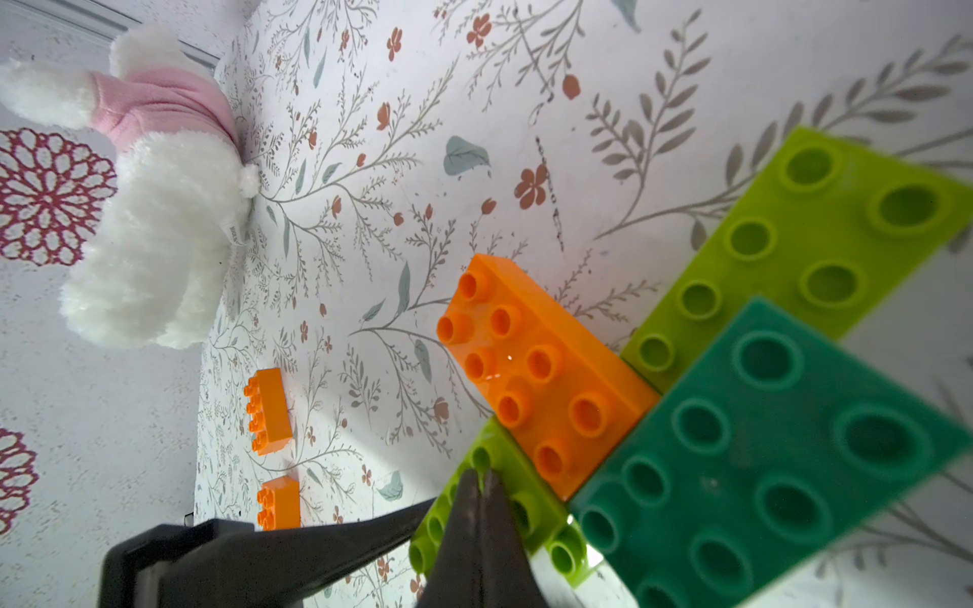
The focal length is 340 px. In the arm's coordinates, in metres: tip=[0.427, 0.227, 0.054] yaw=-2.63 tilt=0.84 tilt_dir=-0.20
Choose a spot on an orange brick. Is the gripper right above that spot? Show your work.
Orange brick: pixel (265, 387)
Spot straight below the gripper: (562, 444)
Gap right in the image ≈ -0.289 m
Gap up in the image ≈ -0.016 m (as if seen from straight overhead; perspective puts the point's pixel above the landing spot)
Image right, in the arm's axes = (cos(yaw), sin(yaw)) = (cos(-2.63), sin(-2.63)) = (-0.872, -0.490)
Image up, in the arm's axes = (-sin(yaw), cos(yaw)) = (0.490, -0.872)
Move = gap right × image right + gap up × image up = -0.289 × (-0.872, -0.490) + (-0.016) × (0.490, -0.872) = (0.244, 0.156) m
Goal = tip + move = (0.427, 0.227) + (0.244, 0.156) = (0.671, 0.383) m
Length of the move = √(0.244² + 0.156²) = 0.290 m
Lined up (within 0.02 m)? 0.290 ≥ 0.02, so no
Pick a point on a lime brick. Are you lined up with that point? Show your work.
Lime brick: pixel (782, 250)
Spot straight below the gripper: (562, 444)
Gap right in the image ≈ 0.064 m
Gap up in the image ≈ 0.058 m
Image right, in the arm's axes = (cos(yaw), sin(yaw)) = (cos(-2.63), sin(-2.63)) = (-0.872, -0.490)
Image up, in the arm's axes = (-sin(yaw), cos(yaw)) = (0.490, -0.872)
Move = gap right × image right + gap up × image up = 0.064 × (-0.872, -0.490) + 0.058 × (0.490, -0.872) = (-0.027, -0.082) m
Goal = tip + move = (0.427, 0.227) + (-0.027, -0.082) = (0.400, 0.145) m
Length of the move = √((-0.027)² + (-0.082)²) = 0.086 m
Lined up (within 0.02 m)? 0.086 ≥ 0.02, so no
